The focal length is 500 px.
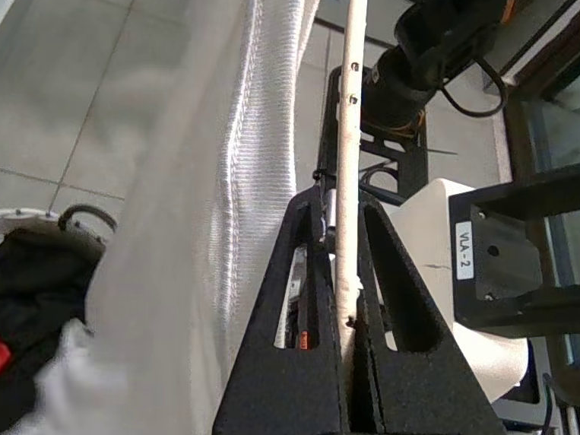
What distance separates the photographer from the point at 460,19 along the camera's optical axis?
20.21 inches

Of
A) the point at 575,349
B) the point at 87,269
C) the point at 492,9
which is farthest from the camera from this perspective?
the point at 575,349

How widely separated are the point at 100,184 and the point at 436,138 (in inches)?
41.50

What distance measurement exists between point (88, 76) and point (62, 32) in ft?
0.544

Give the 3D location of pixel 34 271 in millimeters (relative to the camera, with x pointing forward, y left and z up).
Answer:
(704, 367, -78)

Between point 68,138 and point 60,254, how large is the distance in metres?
0.584

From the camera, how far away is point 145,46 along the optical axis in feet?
4.656

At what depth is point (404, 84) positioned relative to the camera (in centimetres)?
60.9

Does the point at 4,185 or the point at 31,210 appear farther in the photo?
the point at 4,185

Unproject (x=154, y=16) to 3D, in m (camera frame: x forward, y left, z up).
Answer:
(1.485, 0.408, 0.605)

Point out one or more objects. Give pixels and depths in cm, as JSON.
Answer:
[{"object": "black garment", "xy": [23, 284], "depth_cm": 69.3}, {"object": "tiled floor", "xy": [30, 94], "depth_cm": 123.4}]

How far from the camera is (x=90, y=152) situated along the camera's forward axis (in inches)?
47.74

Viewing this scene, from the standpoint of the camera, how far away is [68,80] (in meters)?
1.287

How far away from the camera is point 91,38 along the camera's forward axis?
137.3 centimetres

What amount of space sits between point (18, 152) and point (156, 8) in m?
0.637

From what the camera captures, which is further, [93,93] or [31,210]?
[93,93]

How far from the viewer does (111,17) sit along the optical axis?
4.689 feet

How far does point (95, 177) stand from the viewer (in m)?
1.185
